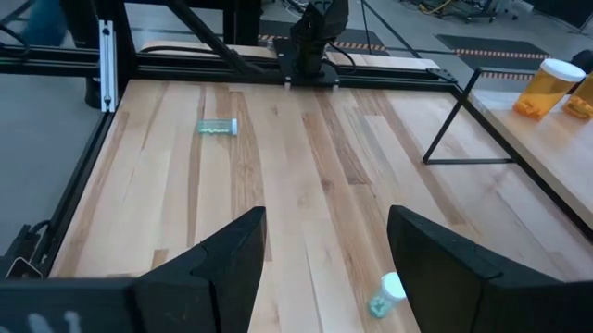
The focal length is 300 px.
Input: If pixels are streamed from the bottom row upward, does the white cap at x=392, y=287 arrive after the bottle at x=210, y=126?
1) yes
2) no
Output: 2) no
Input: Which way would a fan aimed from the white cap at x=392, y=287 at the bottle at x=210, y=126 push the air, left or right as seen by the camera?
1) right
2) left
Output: 2) left
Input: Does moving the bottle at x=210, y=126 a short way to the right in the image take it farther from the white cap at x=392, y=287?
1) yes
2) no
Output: 2) no
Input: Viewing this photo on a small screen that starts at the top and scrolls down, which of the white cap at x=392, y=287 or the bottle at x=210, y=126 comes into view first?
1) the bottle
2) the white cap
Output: 1) the bottle
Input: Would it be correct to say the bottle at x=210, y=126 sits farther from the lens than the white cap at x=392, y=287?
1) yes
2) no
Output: 1) yes
